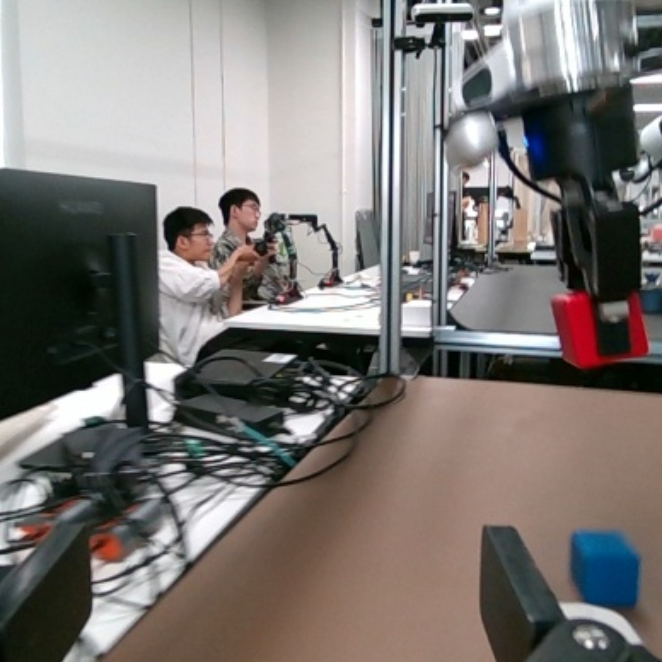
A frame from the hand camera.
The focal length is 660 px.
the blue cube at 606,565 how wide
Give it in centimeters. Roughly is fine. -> Around 7 cm across.
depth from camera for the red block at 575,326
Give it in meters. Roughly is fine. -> Maybe 0.46 m.
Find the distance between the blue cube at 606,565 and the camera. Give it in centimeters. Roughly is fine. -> 61 cm or so.
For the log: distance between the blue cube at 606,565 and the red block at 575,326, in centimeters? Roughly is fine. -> It's about 29 cm.
